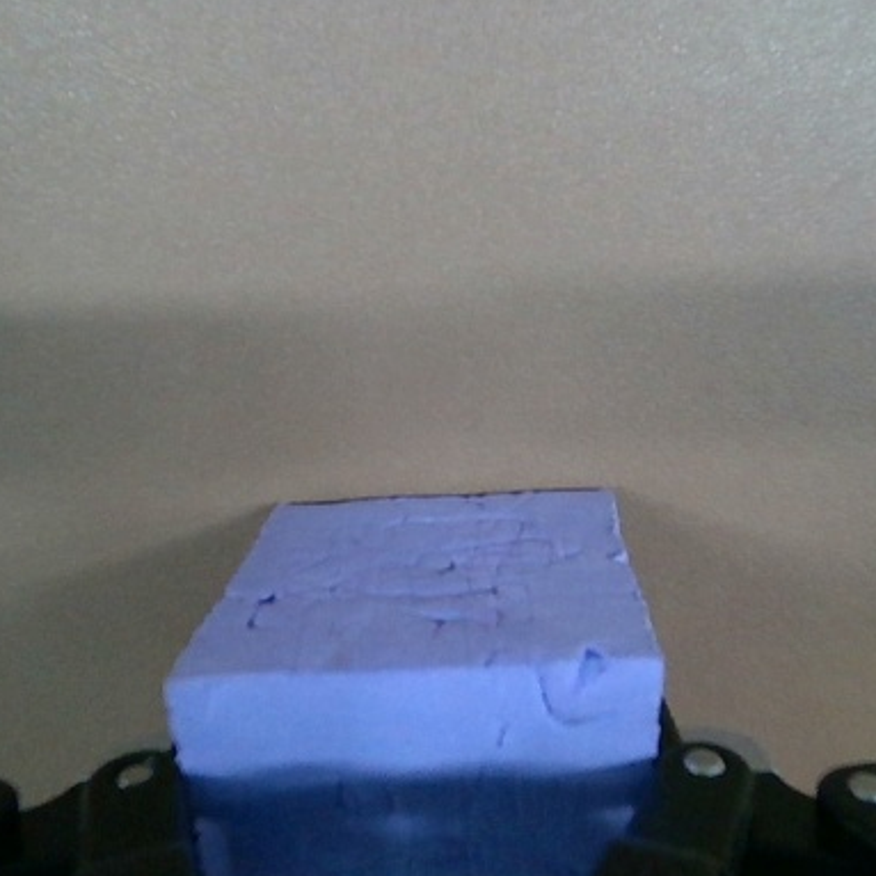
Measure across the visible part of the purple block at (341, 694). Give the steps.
Actual span ≈ 6.1 cm
Edge pixels: (168, 696), (662, 692)
Span in pixels = √((662 - 168)² + (696 - 692)²) = 494 px
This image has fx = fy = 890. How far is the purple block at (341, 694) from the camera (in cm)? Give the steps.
Depth = focal length · actual span / span in pixels = 890 · 6.1 / 494 = 11.0 cm
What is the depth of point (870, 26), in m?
0.15
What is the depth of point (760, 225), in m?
0.16
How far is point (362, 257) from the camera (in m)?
0.16
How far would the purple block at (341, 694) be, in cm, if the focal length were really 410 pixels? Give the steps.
Depth = focal length · actual span / span in pixels = 410 · 6.1 / 494 = 5.1 cm
